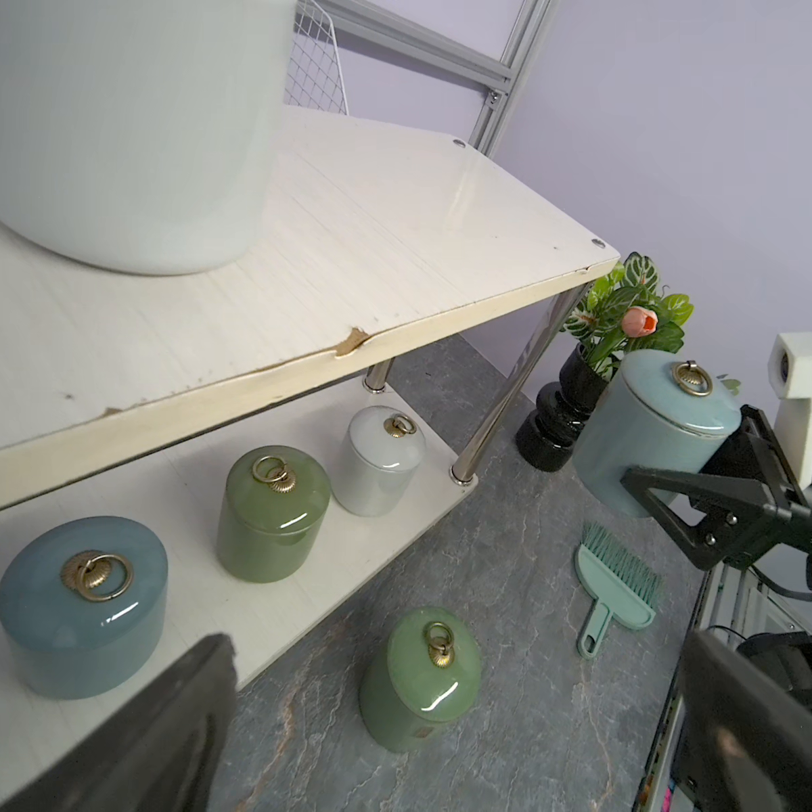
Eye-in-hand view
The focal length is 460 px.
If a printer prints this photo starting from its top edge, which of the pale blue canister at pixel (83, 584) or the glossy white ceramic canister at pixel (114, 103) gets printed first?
The glossy white ceramic canister.
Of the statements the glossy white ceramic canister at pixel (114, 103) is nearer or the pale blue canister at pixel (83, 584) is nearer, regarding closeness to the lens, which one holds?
The glossy white ceramic canister is nearer.
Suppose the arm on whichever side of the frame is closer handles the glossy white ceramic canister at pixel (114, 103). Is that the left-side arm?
Yes.
